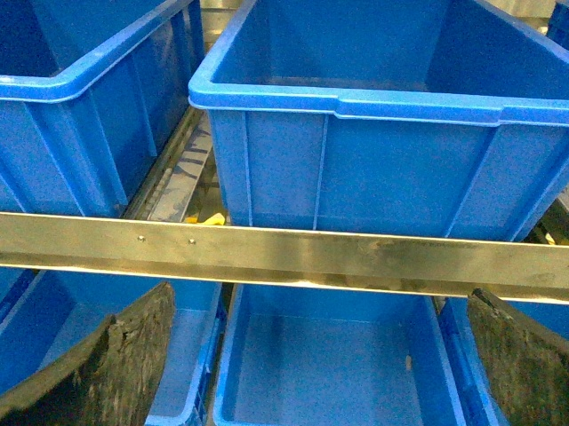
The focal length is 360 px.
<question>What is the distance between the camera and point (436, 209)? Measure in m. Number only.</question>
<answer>0.352</answer>
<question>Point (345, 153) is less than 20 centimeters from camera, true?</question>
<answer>no</answer>
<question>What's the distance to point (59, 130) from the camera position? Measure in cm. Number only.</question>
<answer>31.5</answer>
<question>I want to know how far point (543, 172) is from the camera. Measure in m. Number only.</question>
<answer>0.310</answer>
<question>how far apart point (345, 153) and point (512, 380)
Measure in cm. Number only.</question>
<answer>24.6</answer>
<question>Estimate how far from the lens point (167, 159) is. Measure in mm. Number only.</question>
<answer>492</answer>
